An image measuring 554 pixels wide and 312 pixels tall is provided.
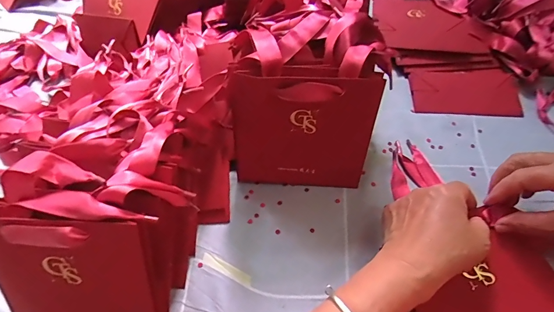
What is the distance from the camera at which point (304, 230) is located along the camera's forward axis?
36.1 centimetres

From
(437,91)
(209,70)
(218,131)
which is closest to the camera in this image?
(218,131)

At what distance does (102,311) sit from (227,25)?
1.582 feet

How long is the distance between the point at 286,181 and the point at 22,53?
48.7 centimetres

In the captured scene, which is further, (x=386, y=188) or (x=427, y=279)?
(x=386, y=188)

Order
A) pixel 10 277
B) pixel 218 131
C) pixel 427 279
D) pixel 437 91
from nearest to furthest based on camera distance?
pixel 427 279
pixel 10 277
pixel 218 131
pixel 437 91

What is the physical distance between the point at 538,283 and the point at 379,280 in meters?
0.18

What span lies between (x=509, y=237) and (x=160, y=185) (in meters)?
0.33

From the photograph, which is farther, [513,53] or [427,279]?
[513,53]

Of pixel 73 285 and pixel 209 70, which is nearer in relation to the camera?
pixel 73 285

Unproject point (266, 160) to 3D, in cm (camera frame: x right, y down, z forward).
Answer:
(-1.1, 0.5, 37.3)

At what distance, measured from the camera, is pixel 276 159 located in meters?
0.37

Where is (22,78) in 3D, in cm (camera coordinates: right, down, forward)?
(-39.7, -12.1, 52.3)

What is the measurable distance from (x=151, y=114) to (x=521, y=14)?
524 mm

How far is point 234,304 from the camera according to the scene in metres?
0.32

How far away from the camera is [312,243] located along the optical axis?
35.2 cm

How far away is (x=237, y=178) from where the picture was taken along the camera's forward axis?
398 mm

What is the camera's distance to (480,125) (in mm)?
441

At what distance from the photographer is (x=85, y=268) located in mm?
264

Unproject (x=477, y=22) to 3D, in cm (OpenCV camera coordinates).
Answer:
(31.0, -20.6, 51.8)

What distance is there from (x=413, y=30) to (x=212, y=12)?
1.138 feet

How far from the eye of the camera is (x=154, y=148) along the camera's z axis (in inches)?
11.02

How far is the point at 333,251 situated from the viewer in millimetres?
346
